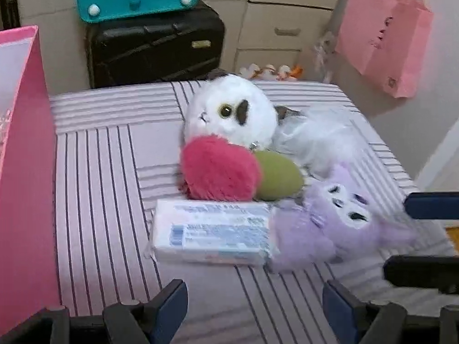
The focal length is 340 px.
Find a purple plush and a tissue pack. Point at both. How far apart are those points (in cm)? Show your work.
Purple plush: at (333, 222), depth ~ 24.1 cm
Tissue pack: at (214, 232), depth ~ 22.5 cm
Difference across the image ~ 8.4 cm
Depth difference = 24.1 - 22.5 = 1.6 cm
Total distance = sqrt(difference across the image**2 + depth difference**2) = sqrt(8.4**2 + 1.6**2) = 8.6 cm
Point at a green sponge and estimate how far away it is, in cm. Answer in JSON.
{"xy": [279, 176], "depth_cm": 26.3}
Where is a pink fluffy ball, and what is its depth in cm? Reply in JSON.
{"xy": [221, 172], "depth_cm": 23.2}
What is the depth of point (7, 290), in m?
0.106
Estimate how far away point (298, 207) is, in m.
0.252
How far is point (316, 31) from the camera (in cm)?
114.8
